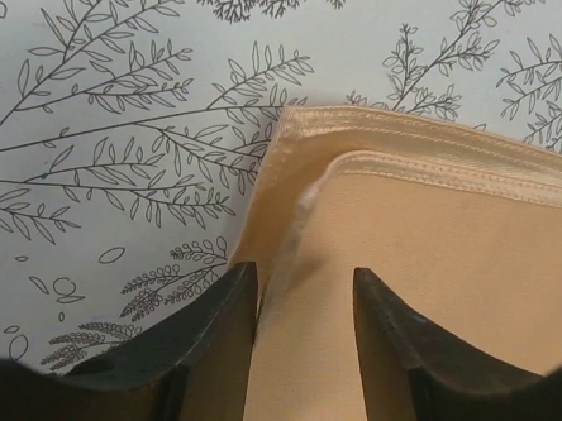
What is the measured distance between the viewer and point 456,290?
182 millimetres

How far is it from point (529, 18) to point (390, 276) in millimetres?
98

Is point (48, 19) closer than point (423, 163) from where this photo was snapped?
Yes

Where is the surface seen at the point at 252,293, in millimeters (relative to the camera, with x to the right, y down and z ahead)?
(-8, 23, 139)

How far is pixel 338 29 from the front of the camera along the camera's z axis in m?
0.147

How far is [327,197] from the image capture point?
0.159 meters

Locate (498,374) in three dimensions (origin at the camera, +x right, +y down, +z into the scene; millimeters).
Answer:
(31, 24, 69)

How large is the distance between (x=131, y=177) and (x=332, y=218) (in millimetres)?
63

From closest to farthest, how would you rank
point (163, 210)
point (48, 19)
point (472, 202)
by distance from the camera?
point (48, 19)
point (163, 210)
point (472, 202)

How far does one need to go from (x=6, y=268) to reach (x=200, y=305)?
70 mm

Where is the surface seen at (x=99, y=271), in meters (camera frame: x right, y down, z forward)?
(-0.054, 0.018, 0.150)

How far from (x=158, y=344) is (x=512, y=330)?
15.9 centimetres

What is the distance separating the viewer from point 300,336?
173 millimetres

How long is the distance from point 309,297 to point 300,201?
0.035 metres

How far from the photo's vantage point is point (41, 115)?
0.443 feet

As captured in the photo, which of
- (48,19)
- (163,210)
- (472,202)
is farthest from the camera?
(472,202)

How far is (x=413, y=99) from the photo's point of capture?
15.8 centimetres

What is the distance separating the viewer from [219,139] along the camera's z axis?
0.485ft

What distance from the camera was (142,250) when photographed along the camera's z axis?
0.152 meters

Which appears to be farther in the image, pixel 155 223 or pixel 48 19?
pixel 155 223

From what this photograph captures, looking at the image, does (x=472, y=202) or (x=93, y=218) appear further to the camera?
(x=472, y=202)

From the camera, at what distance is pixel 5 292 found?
146mm

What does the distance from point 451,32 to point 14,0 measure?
124 millimetres
